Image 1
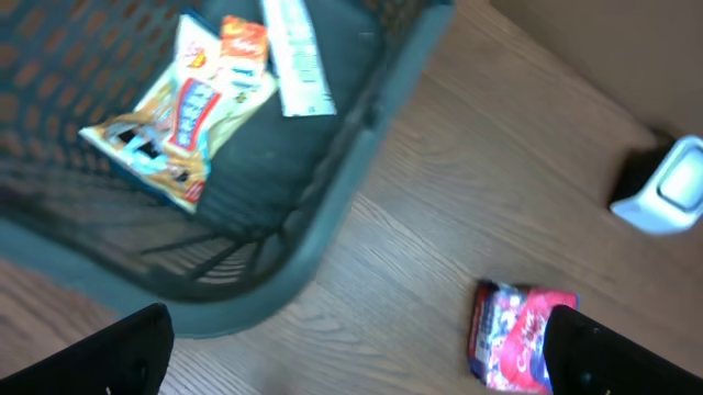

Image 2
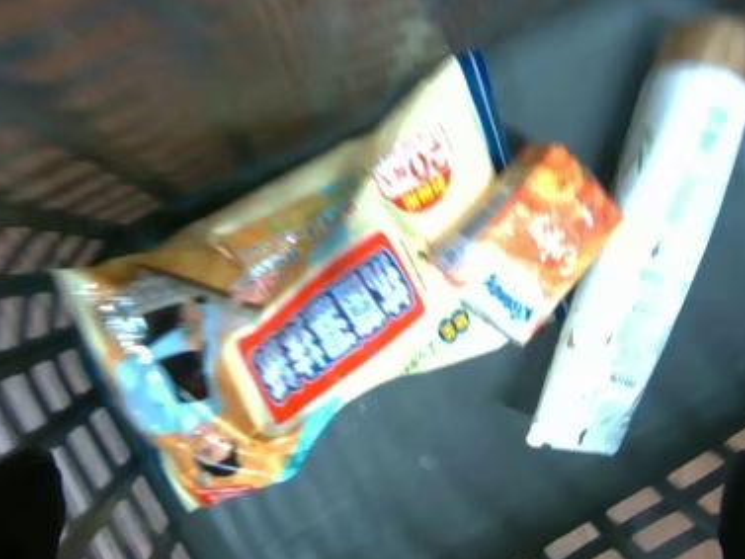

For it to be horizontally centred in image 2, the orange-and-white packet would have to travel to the left.
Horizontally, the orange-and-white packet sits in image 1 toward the left.
